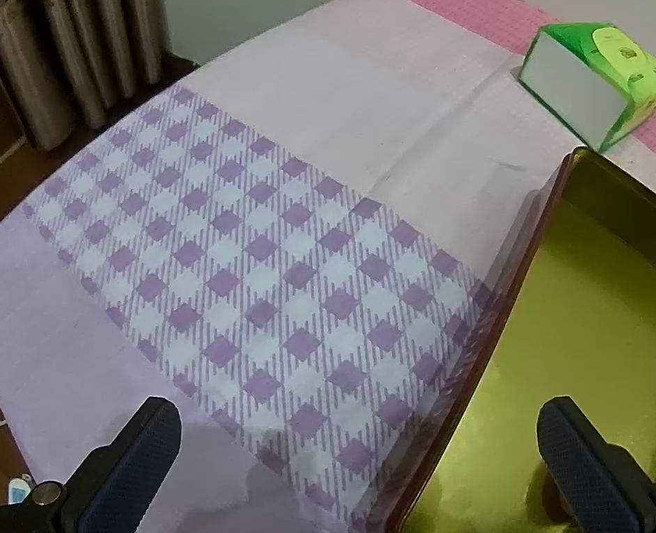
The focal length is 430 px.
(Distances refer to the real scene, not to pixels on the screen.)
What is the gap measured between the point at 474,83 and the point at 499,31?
117 mm

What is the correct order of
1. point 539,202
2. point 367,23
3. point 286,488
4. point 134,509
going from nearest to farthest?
point 134,509 → point 286,488 → point 539,202 → point 367,23

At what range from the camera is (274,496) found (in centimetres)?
15.7

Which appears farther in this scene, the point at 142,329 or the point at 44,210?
the point at 44,210

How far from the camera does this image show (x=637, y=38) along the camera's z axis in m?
0.339

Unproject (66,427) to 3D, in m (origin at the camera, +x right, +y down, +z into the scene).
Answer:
(-0.121, 0.072, 0.159)

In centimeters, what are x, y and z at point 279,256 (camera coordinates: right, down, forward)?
(-2.4, -0.5, 21.1)

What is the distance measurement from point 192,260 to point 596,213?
24.1cm

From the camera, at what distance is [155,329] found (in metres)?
0.187

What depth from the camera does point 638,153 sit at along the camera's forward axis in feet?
0.960

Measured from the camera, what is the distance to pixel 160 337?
0.609 ft

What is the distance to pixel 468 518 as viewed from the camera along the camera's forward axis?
15.6 cm

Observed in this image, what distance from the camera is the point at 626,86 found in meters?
0.234

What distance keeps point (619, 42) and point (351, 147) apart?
263 millimetres

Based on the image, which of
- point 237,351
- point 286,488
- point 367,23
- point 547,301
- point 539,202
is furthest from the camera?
point 367,23

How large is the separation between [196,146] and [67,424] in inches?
6.69

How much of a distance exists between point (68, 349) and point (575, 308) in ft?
0.872

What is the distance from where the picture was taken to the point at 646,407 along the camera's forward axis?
0.183m

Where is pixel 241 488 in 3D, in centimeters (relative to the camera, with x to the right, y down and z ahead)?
(-3.7, 9.1, 15.7)

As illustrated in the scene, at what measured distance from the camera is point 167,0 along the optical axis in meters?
0.810

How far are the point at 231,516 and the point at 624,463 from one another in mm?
146

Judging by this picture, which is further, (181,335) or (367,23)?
(367,23)

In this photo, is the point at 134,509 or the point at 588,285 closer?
the point at 134,509
